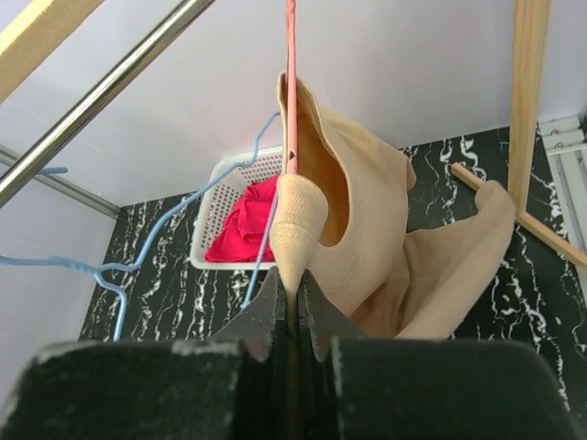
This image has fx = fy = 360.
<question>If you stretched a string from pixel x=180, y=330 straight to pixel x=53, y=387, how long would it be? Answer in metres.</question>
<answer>0.842 m</answer>
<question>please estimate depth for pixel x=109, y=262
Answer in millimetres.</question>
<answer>1026 mm</answer>
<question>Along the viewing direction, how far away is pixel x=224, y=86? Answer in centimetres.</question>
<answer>62.9 cm</answer>
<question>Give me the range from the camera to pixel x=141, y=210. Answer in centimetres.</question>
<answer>105.9 cm</answer>
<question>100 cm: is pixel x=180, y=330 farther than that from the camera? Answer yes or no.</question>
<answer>no</answer>
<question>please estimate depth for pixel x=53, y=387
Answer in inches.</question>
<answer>1.2 in</answer>
